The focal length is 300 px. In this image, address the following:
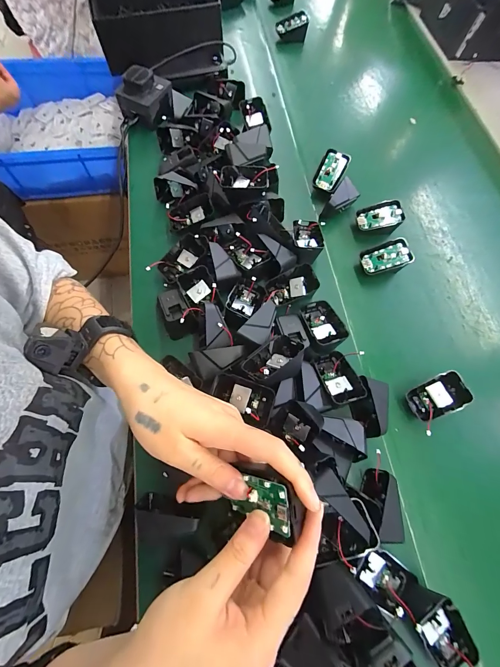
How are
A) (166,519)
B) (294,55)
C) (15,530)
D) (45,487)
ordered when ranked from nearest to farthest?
(15,530) → (45,487) → (166,519) → (294,55)

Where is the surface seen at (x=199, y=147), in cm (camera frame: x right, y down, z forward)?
(-8.6, -32.2, 51.9)

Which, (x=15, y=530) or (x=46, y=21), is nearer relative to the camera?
(x=15, y=530)

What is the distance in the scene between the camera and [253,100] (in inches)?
20.74

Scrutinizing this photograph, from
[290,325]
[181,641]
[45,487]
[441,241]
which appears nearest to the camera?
[181,641]

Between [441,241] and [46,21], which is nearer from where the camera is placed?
[441,241]

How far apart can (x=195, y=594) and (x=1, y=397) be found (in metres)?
0.17

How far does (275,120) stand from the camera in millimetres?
611

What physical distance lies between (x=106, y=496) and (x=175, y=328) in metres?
0.21

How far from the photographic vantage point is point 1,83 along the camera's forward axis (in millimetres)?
703

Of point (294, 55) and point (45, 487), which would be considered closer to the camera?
point (45, 487)

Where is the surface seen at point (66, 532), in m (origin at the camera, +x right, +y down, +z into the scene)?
(-0.154, 0.167, 0.259)

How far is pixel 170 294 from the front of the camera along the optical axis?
40.6 centimetres

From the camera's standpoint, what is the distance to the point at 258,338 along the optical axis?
380 millimetres

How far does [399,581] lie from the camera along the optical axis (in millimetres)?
310

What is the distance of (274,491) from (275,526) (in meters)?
0.02

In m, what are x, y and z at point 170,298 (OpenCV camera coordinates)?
(-0.106, -0.048, 0.404)

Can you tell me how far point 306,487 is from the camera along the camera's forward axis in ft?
0.64

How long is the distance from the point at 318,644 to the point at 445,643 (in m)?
0.15

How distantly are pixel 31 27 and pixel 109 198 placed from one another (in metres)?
0.53

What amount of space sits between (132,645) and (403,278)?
0.50m

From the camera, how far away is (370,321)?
0.45 metres

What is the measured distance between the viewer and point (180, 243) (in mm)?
432
